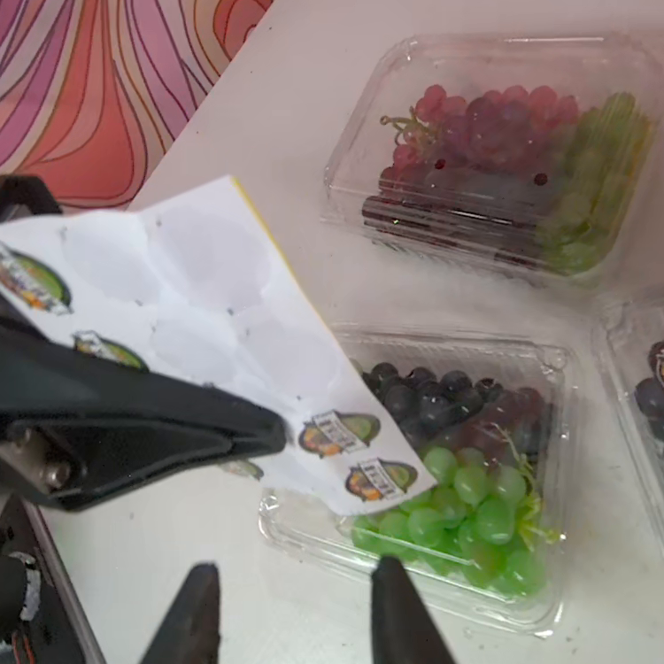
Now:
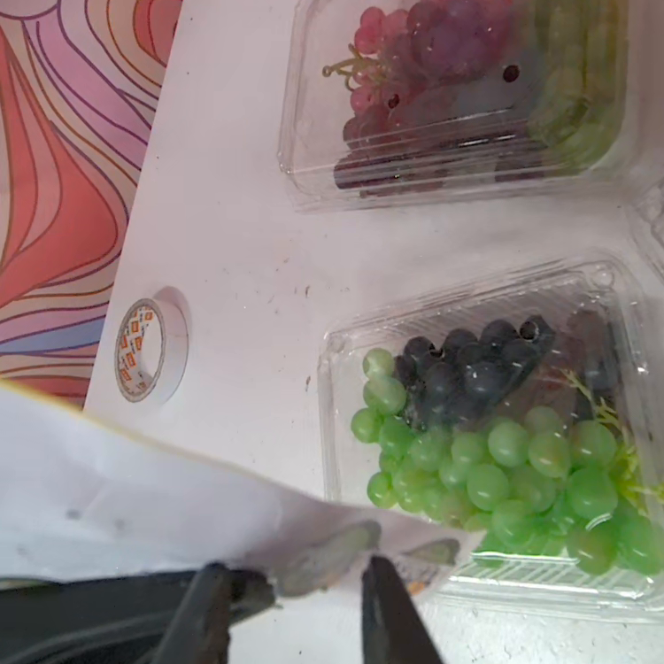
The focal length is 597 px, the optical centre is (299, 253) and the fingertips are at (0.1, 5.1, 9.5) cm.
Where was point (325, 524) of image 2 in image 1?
[356, 403]
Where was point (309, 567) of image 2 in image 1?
[326, 431]
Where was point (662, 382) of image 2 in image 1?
[575, 463]
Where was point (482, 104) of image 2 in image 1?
[507, 194]
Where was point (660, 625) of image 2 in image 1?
[515, 634]
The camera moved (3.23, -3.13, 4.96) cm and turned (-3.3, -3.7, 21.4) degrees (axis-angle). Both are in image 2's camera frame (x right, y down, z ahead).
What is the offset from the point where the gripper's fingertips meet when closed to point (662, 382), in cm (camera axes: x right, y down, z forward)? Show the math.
Same point in image 1: (575, 463)
Lens distortion: small, but non-square pixels can throw off triangulation
Estimated depth ~ 28.0 cm
Right of the camera ~ 17.1 cm
Down from the camera ~ 5.7 cm
From the fingertips = (right, down, depth) - fingertips = (17.1, 5.7, 28.0) - (0.1, 5.1, 9.5) = (17.0, 0.6, 18.5) cm
Between the fingers? no
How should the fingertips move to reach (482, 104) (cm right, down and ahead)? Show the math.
Same point in image 1: (507, 194)
Lens distortion: small, but non-square pixels can throw off triangulation
Estimated depth ~ 31.2 cm
Right of the camera ~ 9.6 cm
Down from the camera ~ -7.2 cm
From the fingertips = (right, down, depth) - fingertips = (9.6, -7.2, 31.2) - (0.1, 5.1, 9.5) = (9.5, -12.3, 21.7) cm
Between the fingers? no
